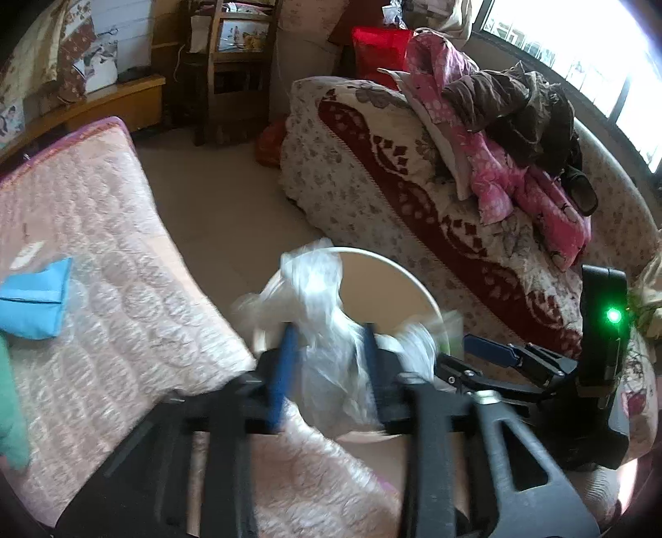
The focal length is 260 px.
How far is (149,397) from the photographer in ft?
0.420

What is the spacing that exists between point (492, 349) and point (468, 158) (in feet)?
1.466

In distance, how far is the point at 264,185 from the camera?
1.031 meters

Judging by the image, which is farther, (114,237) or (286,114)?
(286,114)

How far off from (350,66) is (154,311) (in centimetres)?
152.3

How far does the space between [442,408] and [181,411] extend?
0.267 ft

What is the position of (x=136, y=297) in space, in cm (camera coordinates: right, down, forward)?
(-16.0, 2.3, 16.9)

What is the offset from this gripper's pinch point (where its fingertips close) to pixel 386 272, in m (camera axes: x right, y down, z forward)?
(0.093, -0.032, 0.264)

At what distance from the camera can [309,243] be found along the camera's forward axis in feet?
2.901

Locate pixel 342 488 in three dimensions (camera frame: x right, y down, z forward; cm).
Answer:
(1.0, 14.7, 12.5)

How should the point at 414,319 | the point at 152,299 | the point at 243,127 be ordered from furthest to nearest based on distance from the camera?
the point at 243,127
the point at 414,319
the point at 152,299

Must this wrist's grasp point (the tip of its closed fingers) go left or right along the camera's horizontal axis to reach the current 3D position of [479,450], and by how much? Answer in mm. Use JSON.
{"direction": "right", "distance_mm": 43}

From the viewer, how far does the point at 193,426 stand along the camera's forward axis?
0.061 metres

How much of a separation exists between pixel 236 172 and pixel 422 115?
0.847m

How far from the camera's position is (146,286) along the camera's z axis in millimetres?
178

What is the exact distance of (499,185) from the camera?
0.474m

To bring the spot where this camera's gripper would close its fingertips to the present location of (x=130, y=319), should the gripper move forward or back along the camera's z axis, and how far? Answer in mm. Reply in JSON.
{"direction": "forward", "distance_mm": 26}

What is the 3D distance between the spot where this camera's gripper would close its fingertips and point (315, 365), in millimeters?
24

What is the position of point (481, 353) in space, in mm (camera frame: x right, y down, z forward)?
(139, 75, 191)

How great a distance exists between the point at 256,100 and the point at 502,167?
1224 mm

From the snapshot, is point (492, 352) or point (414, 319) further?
point (414, 319)

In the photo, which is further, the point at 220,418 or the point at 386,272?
the point at 386,272

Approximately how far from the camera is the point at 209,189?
3.114 ft

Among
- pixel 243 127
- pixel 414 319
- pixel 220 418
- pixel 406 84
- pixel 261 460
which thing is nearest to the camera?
pixel 220 418

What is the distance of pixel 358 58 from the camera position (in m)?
0.667

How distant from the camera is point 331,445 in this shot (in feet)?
0.499

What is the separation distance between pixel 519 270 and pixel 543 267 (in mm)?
105
